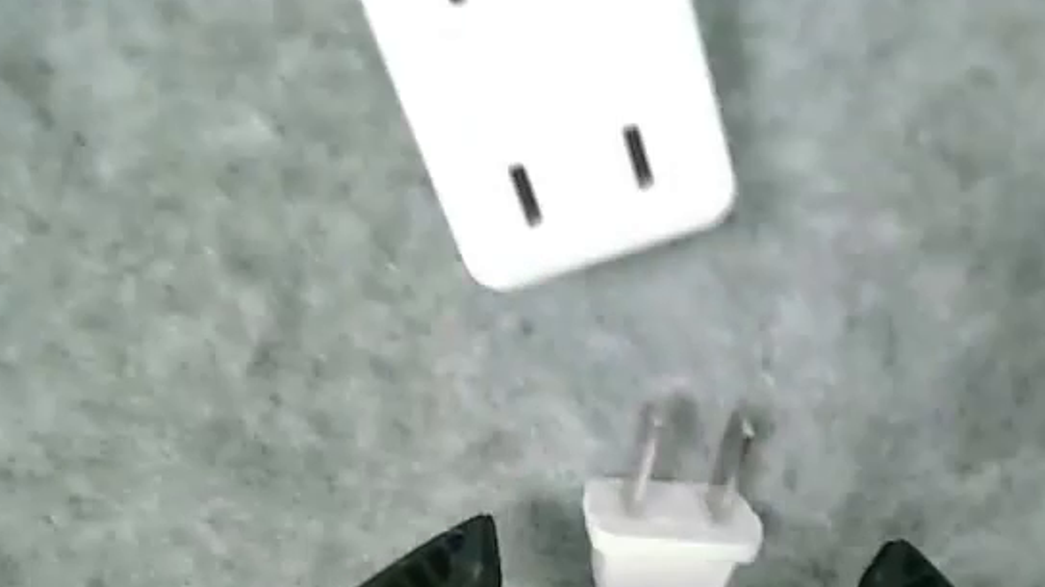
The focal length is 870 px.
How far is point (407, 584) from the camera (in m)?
0.109
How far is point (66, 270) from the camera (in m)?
0.114
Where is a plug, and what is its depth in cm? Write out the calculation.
Position in the image: (672, 541)
Edge pixels: (593, 565), (756, 553)
Size in pixels = sqrt((756 - 593)^2 + (565 - 553)^2) = 163 px
Real size ≈ 2.2 cm
Distance = focal length * real size / size in pixels = 870 * 2.2 / 163 = 11.7 cm
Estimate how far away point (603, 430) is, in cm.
12.3
